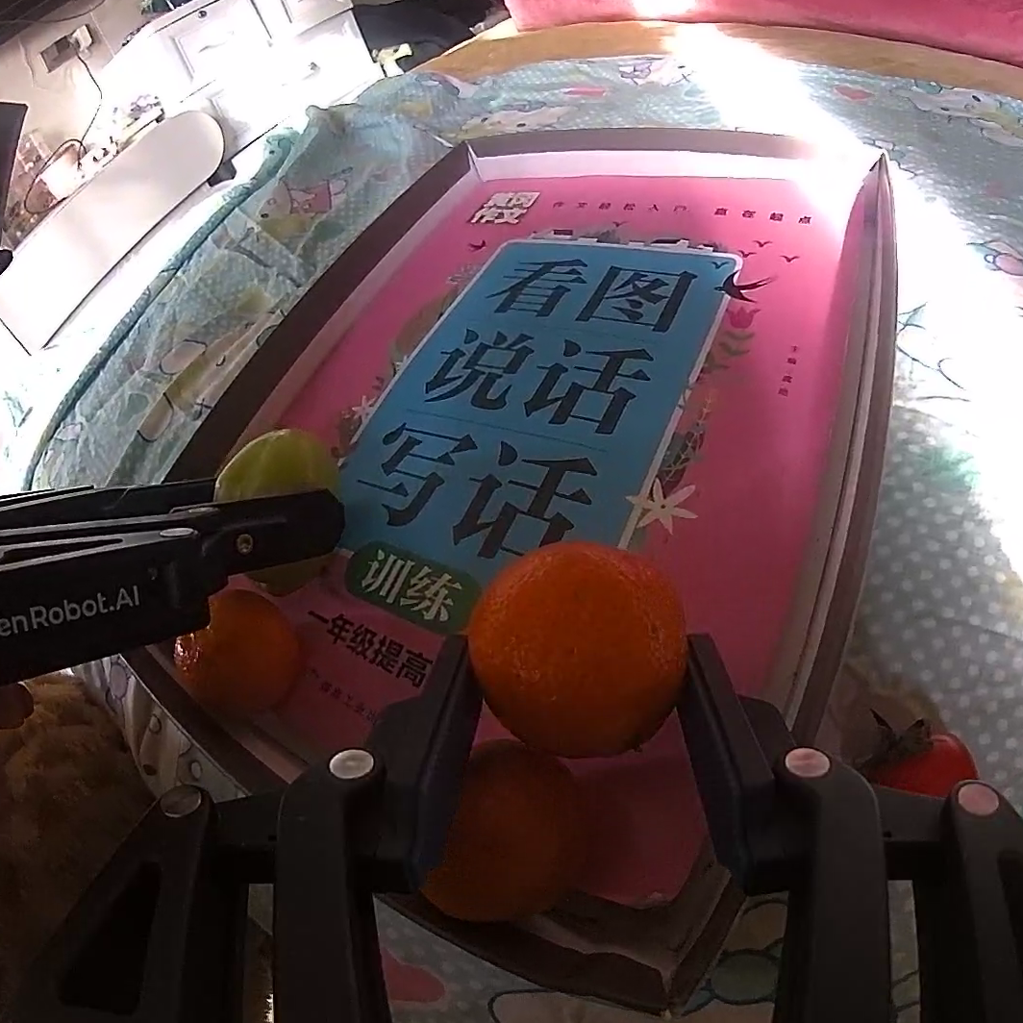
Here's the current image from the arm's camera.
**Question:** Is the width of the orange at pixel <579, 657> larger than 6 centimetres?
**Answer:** no

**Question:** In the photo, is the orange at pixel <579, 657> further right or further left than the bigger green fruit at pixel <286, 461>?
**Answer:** right

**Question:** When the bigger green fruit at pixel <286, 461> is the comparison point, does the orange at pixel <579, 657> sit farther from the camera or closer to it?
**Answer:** closer

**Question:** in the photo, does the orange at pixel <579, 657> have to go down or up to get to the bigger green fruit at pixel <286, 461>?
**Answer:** up

